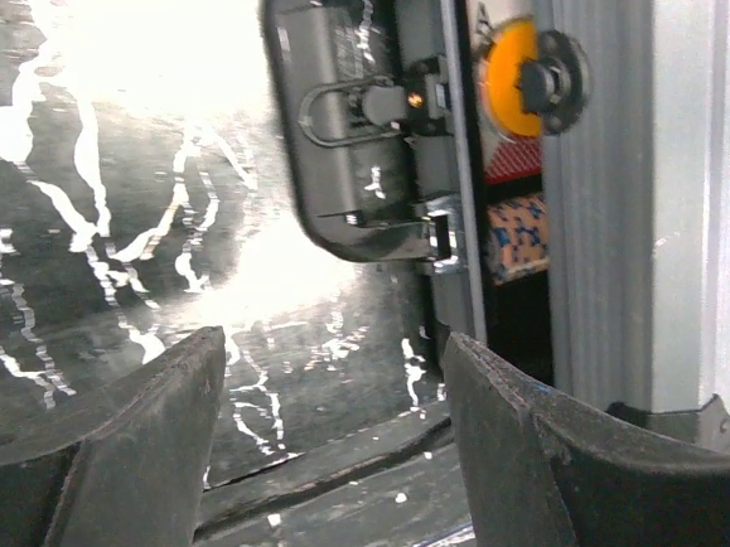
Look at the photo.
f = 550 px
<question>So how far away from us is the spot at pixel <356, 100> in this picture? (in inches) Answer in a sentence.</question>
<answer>The scene depth at the spot at pixel <356, 100> is 9.6 inches.</answer>
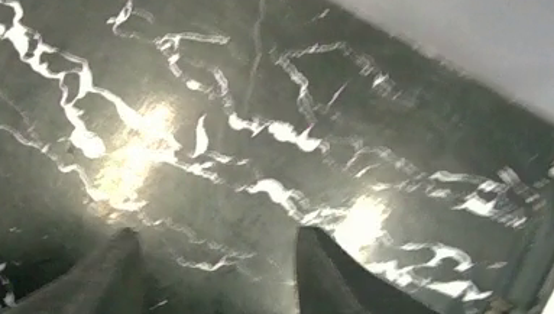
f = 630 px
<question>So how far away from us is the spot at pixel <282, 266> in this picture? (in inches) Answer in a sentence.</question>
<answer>The scene depth at the spot at pixel <282, 266> is 14.1 inches.</answer>
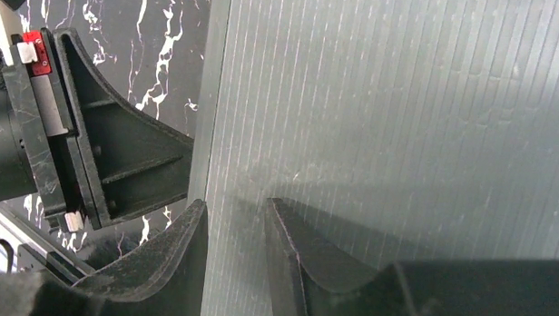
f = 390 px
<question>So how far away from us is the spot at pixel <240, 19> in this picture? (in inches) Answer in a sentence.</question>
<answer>The scene depth at the spot at pixel <240, 19> is 6.1 inches.</answer>
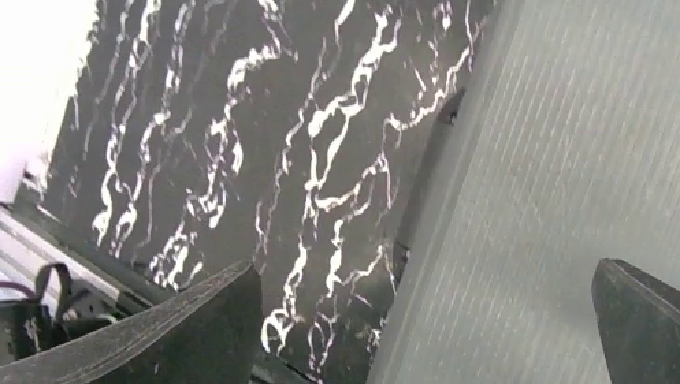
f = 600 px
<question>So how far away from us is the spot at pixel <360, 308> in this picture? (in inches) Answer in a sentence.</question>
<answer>The scene depth at the spot at pixel <360, 308> is 17.2 inches.</answer>
